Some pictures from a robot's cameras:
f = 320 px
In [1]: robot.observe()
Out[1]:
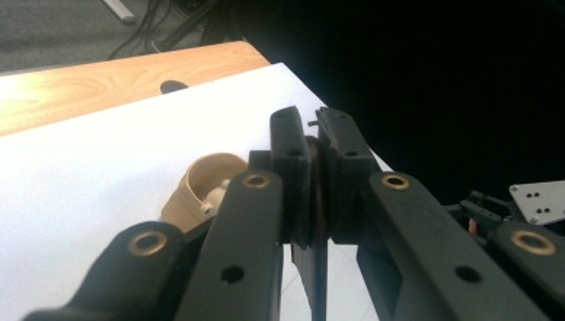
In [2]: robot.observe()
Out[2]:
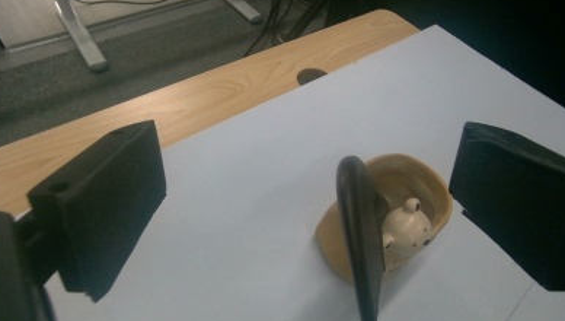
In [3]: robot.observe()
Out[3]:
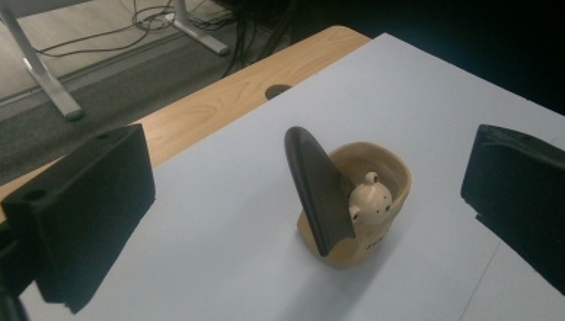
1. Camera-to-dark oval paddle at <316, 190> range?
About 0.117 m.
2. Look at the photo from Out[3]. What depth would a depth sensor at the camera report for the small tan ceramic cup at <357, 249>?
About 0.242 m.
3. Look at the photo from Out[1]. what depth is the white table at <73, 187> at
About 0.311 m.
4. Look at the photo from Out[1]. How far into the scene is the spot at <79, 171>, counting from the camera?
About 0.324 m.
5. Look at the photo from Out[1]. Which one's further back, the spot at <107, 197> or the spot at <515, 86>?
The spot at <515, 86>.
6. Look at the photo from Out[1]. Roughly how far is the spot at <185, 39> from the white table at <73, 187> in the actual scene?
About 1.535 m.
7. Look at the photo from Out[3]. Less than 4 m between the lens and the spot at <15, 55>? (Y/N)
Y.
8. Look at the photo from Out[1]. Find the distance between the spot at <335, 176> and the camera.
About 0.088 m.
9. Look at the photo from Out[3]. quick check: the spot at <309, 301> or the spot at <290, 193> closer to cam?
The spot at <309, 301>.
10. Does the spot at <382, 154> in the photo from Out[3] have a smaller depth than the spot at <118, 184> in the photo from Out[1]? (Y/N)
Y.
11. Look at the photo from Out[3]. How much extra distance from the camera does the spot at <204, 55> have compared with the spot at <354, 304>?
About 1.398 m.
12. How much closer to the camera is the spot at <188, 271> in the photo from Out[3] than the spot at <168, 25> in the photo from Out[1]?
1.418 m.
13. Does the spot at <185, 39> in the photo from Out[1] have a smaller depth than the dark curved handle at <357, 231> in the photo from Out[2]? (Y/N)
N.
